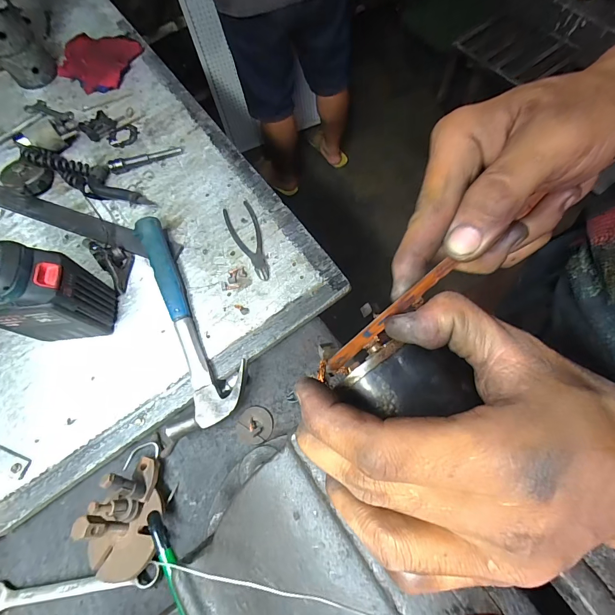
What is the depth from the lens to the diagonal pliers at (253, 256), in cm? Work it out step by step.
Opposite edges: (243, 202), (269, 269)
True size across the view ≈ 11.4 cm
Apparent size = √((269 - 243)² + (269 - 202)²) = 72 px
Focal length ≈ 340 px
Distance = focal length · true size / apparent size = 340 · 11.4 / 72 = 53.8 cm
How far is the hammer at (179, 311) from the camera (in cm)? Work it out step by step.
Opposite edges: (153, 217), (216, 424)
True size across the view ≈ 31.3 cm
Apparent size = √((216 - 153)² + (424 - 217)²) = 216 px
Distance = focal length · true size / apparent size = 340 · 31.3 / 216 = 49.3 cm
